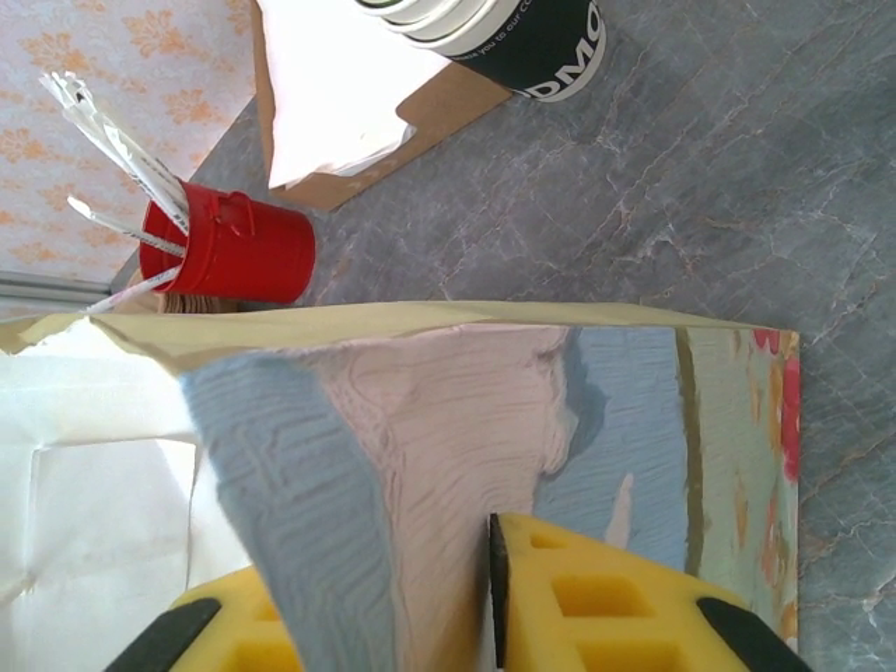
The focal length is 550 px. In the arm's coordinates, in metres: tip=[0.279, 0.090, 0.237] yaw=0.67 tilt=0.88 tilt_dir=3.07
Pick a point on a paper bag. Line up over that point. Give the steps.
Paper bag: at (368, 430)
Spot straight below the gripper: (765, 438)
Gap right in the image ≈ 0.010 m, ignoring height (the point only appears left of the landing spot because of the viewpoint)
Gap up in the image ≈ 0.021 m
Image right, in the arm's axes = (cos(yaw), sin(yaw)) = (cos(0.67), sin(0.67)) = (0.784, 0.621)
Image up, in the arm's axes = (-sin(yaw), cos(yaw)) = (-0.621, 0.784)
Move = gap right · image right + gap up · image up = 0.010 · (0.784, 0.621) + 0.021 · (-0.621, 0.784) = (-0.005, 0.023) m
Target = tip + move = (0.279, 0.090) + (-0.005, 0.023) = (0.274, 0.113) m
Length of the move = √((-0.005)² + 0.023²) = 0.024 m
Lined up before the move (within 0.02 m)? 0.024 ≥ 0.02, so no
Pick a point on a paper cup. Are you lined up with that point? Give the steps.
Paper cup: at (539, 48)
Spot straight below the gripper: (765, 438)
Gap right in the image ≈ -0.082 m
Gap up in the image ≈ 0.202 m
Image right, in the arm's axes = (cos(yaw), sin(yaw)) = (cos(0.67), sin(0.67)) = (0.784, 0.621)
Image up, in the arm's axes = (-sin(yaw), cos(yaw)) = (-0.621, 0.784)
Move = gap right · image right + gap up · image up = -0.082 · (0.784, 0.621) + 0.202 · (-0.621, 0.784) = (-0.190, 0.107) m
Target = tip + move = (0.279, 0.090) + (-0.190, 0.107) = (0.089, 0.197) m
Length of the move = √((-0.190)² + 0.107²) = 0.218 m
Lined up (within 0.02 m)? 0.218 ≥ 0.02, so no
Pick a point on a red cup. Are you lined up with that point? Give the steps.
Red cup: at (249, 248)
Spot straight below the gripper: (765, 438)
Gap right in the image ≈ -0.355 m
Gap up in the image ≈ 0.137 m
Image right, in the arm's axes = (cos(yaw), sin(yaw)) = (cos(0.67), sin(0.67)) = (0.784, 0.621)
Image up, in the arm's axes = (-sin(yaw), cos(yaw)) = (-0.621, 0.784)
Move = gap right · image right + gap up · image up = -0.355 · (0.784, 0.621) + 0.137 · (-0.621, 0.784) = (-0.363, -0.113) m
Target = tip + move = (0.279, 0.090) + (-0.363, -0.113) = (-0.084, -0.023) m
Length of the move = √((-0.363)² + (-0.113)²) = 0.380 m
Lined up (within 0.02 m)? 0.380 ≥ 0.02, so no
